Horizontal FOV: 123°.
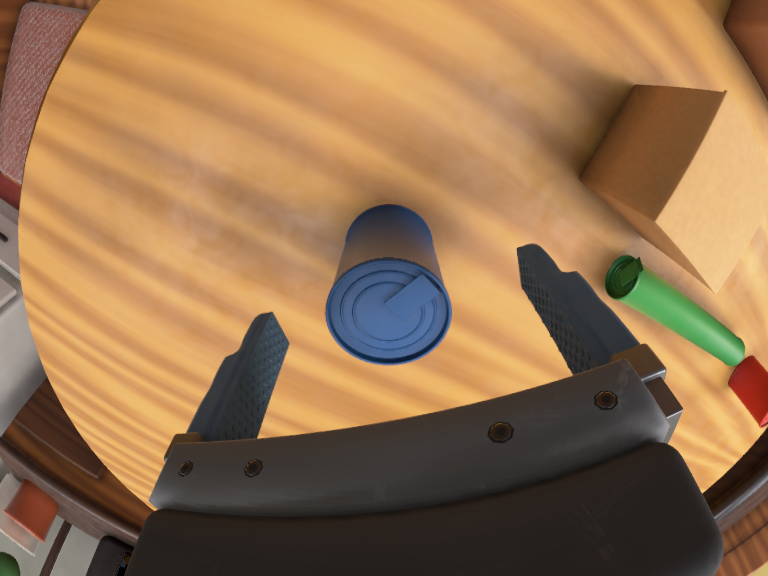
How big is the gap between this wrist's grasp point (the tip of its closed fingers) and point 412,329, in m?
0.03

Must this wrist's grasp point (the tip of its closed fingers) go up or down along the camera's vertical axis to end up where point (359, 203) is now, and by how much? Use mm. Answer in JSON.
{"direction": "up", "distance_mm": 62}

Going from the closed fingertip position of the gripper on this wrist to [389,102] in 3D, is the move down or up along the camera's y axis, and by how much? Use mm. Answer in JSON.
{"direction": "up", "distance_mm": 120}

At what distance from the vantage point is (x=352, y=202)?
23.4 cm

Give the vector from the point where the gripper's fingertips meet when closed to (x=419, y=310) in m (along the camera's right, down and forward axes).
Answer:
(0.013, 0.006, 0.019)

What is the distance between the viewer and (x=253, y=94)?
0.646 feet

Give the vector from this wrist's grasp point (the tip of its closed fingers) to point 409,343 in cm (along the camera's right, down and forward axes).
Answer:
(0.9, 2.4, 2.9)

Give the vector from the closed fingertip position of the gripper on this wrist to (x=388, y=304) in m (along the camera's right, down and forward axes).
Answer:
(-0.003, 0.003, 0.015)

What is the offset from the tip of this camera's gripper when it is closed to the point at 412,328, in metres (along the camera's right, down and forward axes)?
(0.010, 0.016, 0.024)

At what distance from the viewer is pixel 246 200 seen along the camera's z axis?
23.3 cm

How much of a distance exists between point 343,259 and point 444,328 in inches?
2.50

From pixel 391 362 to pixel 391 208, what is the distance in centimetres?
10.0

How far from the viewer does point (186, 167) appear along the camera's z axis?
22.0 cm

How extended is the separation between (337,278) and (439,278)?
0.160 feet

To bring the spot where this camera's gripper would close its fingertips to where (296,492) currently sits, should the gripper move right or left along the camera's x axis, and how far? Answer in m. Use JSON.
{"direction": "left", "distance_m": 0.021}

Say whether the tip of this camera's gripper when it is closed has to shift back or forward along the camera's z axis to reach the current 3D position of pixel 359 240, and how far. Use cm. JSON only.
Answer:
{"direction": "forward", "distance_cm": 3.6}

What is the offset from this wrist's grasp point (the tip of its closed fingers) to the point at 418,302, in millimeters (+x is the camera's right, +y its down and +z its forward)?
(12, 2, 14)

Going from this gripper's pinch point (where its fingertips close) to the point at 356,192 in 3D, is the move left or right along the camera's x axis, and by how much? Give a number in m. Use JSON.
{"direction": "left", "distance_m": 0.023}

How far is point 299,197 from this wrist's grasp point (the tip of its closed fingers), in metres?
0.12

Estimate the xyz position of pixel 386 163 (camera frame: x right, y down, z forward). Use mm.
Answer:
(2, -80, 221)
